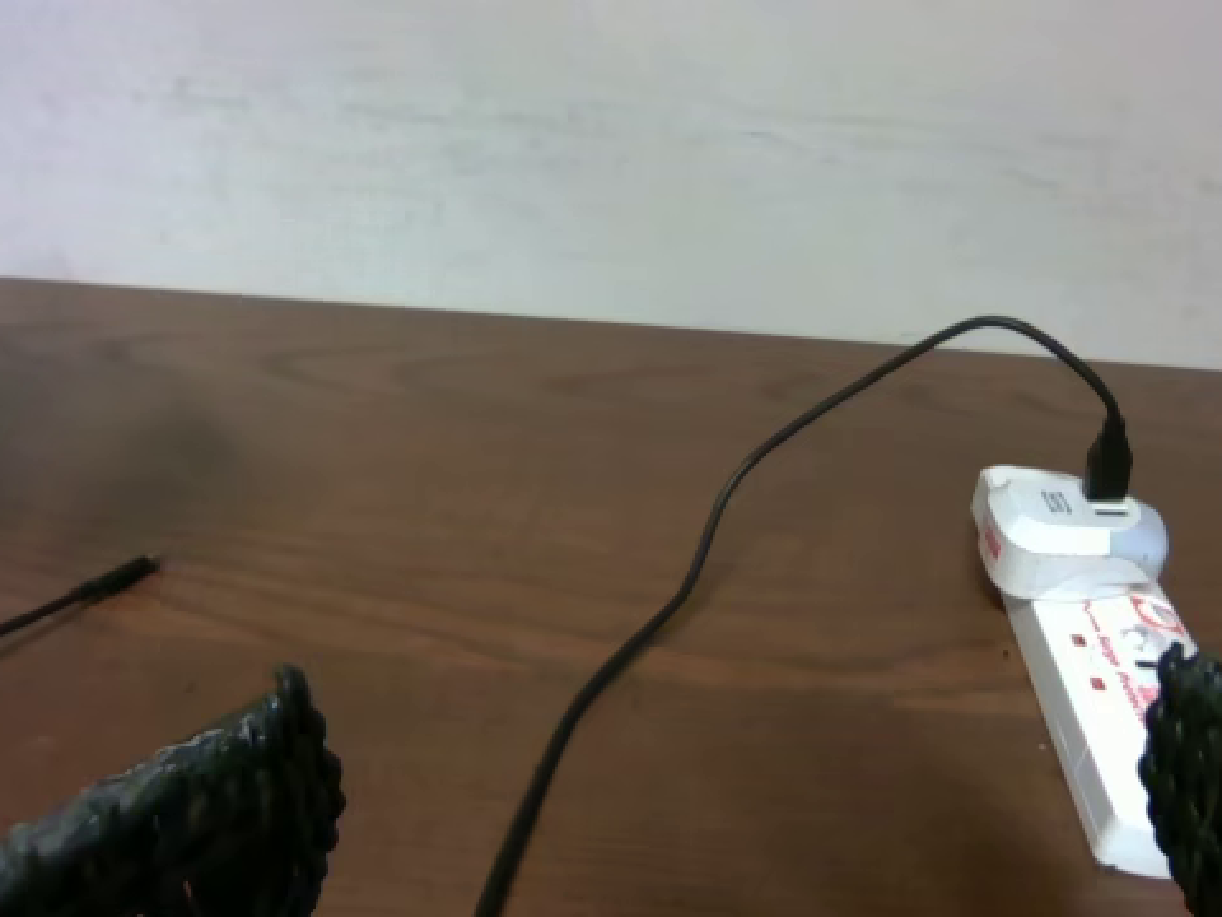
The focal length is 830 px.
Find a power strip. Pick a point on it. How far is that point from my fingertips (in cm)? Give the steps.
Where the fingertips would meet: pixel (721, 758), depth ≈ 9.5 cm
Power strip: pixel (1095, 625), depth ≈ 32.0 cm
Ahead = object depth - fingertip depth = 32.0 - 9.5 = 22.5 cm
Right of the fingertips ≈ 14.5 cm
Down from the fingertips ≈ 3.2 cm
Distance = √(ahead² + right² + down²) = √(22.5² + 14.5² + 3.2²) = 27.0 cm
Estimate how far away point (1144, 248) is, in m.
0.571
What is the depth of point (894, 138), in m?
0.545
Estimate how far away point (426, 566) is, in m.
0.374
